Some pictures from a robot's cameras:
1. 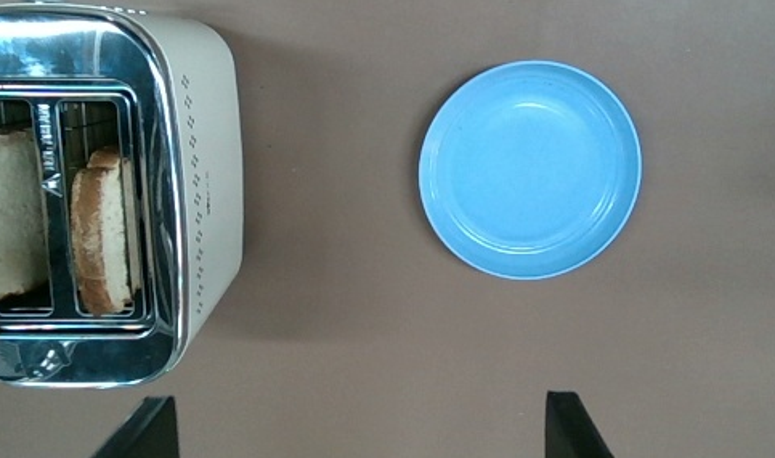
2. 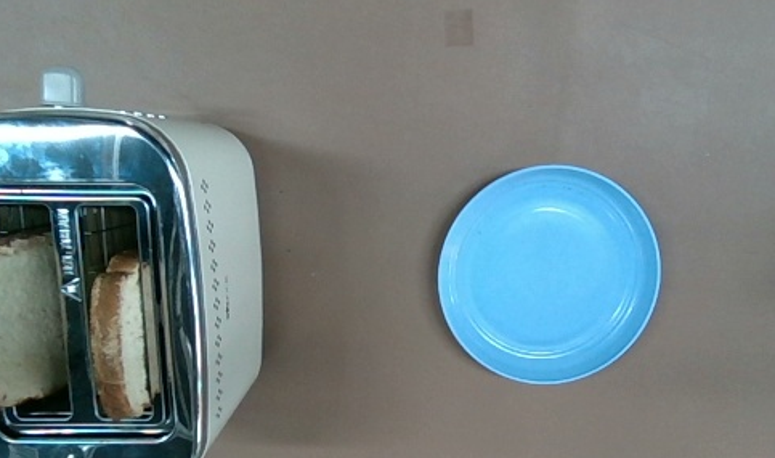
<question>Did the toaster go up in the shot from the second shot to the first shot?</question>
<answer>Yes.</answer>
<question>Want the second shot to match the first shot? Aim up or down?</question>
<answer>Down.</answer>
